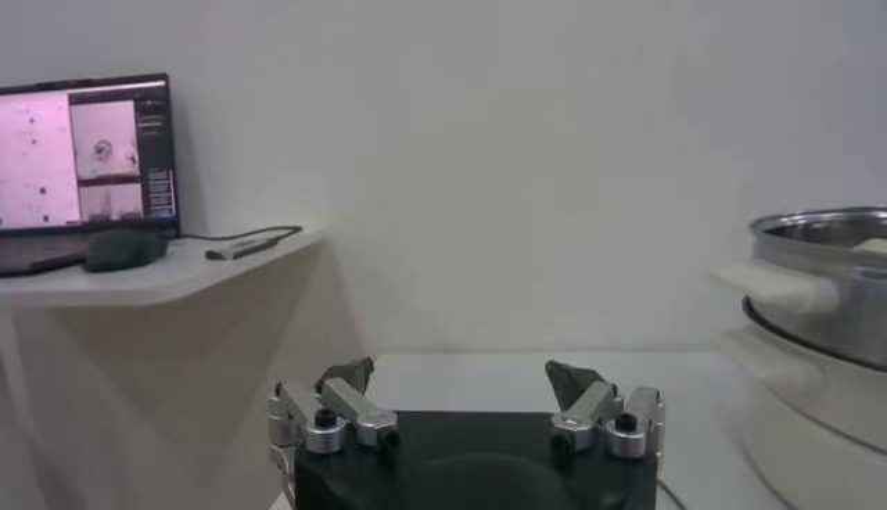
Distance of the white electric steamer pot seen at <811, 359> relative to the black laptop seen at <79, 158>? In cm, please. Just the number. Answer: 97.0
